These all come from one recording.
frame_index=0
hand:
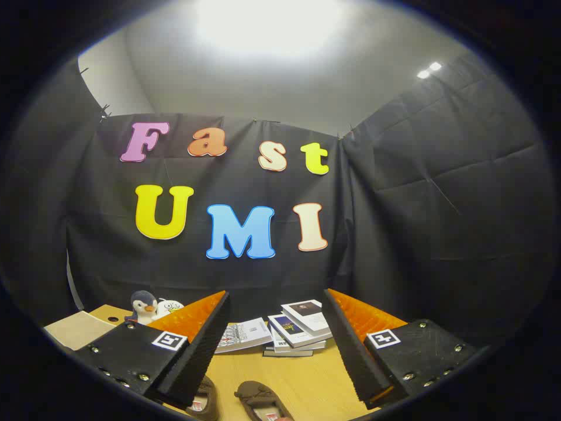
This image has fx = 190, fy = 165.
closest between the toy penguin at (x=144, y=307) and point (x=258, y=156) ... The toy penguin at (x=144, y=307).
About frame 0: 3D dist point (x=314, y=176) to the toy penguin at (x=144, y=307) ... 1168 millimetres.
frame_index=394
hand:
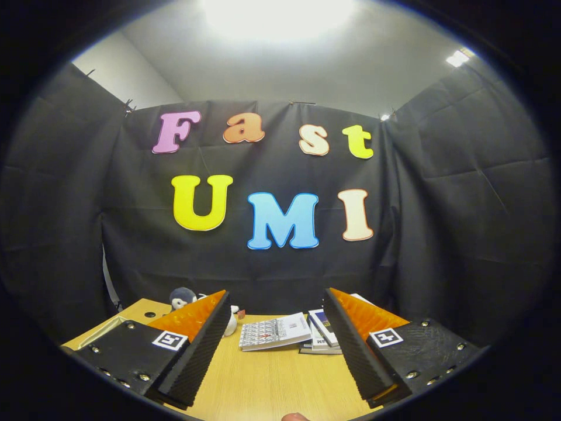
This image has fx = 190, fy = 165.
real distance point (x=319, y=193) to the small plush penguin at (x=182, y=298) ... 826 millimetres.
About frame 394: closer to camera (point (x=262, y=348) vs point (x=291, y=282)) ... Point (x=262, y=348).
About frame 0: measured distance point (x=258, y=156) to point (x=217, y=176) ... 285 millimetres.
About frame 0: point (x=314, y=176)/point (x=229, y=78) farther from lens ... Point (x=229, y=78).
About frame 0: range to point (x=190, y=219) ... 890 millimetres.
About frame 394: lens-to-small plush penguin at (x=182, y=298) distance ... 510 millimetres.
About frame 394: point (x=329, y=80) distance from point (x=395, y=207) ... 1769 millimetres.
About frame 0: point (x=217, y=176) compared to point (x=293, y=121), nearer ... Point (x=217, y=176).
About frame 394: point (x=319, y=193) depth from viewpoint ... 976 millimetres.
